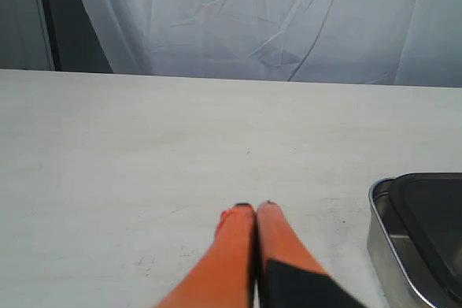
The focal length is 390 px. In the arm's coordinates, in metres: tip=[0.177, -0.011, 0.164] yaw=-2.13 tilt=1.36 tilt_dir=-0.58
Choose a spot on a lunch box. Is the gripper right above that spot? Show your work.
Lunch box: pixel (394, 249)
Going straight down, the gripper lands: below the image
Offset right in the image ~ 0.121 m
Offset up in the image ~ 0.114 m
Image right, in the arm's axes = (cos(yaw), sin(yaw)) = (cos(-2.13), sin(-2.13)) = (-0.531, -0.848)
Image up, in the arm's axes = (-sin(yaw), cos(yaw)) = (0.848, -0.531)
Move = offset right * image right + offset up * image up = 0.121 * (-0.531, -0.848) + 0.114 * (0.848, -0.531) = (0.032, -0.163) m
Goal = tip + move = (0.177, -0.011) + (0.032, -0.163) = (0.209, -0.174) m
Distance to move = sqrt(0.032**2 + (-0.163)**2) = 0.166 m
Lined up (within 0.02 m)? 0.166 >= 0.02, so no
